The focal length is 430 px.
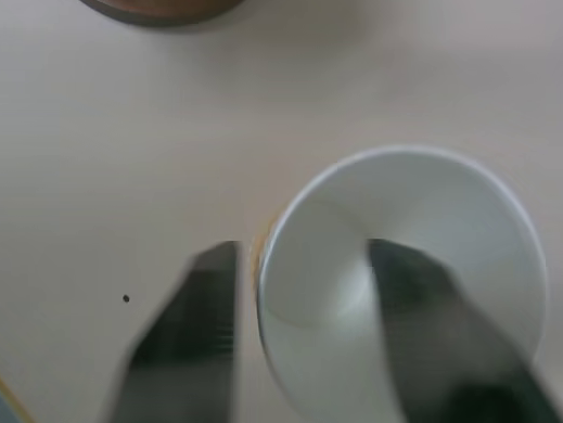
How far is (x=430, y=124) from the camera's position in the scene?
0.655ft

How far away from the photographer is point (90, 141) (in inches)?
6.70

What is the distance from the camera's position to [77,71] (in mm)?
168

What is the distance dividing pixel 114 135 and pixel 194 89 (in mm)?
38

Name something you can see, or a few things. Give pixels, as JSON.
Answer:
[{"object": "loose paper cup", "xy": [328, 269]}]

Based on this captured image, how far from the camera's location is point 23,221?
0.167 m

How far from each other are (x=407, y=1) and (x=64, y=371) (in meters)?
0.221

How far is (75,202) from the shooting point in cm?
17.1

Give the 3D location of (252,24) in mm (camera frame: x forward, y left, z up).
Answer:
(181, 13, 79)

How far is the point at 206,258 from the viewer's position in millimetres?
87

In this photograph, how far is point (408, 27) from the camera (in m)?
0.197

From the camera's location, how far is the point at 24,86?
164 millimetres

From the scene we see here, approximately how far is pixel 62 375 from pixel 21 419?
0.025m

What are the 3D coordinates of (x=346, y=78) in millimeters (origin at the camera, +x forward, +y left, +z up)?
(190, -28, 59)

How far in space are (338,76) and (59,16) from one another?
0.117 m
